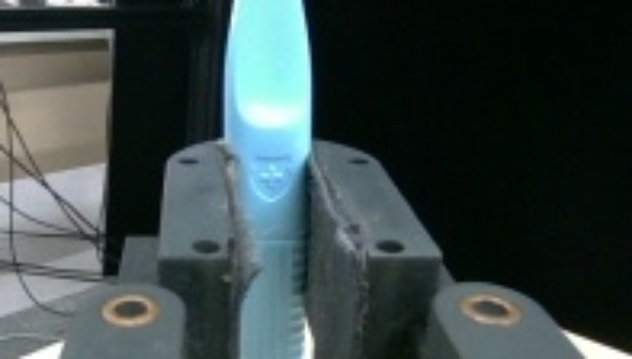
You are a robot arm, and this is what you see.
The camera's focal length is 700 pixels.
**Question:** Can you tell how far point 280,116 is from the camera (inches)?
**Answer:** 3.9 inches

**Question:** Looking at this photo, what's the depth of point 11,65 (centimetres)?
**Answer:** 146.5 centimetres

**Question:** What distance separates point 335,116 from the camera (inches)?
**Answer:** 52.0 inches

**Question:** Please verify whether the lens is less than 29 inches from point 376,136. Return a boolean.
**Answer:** false

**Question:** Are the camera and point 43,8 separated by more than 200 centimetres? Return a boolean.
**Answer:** false

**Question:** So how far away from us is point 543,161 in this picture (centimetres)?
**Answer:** 112.8 centimetres

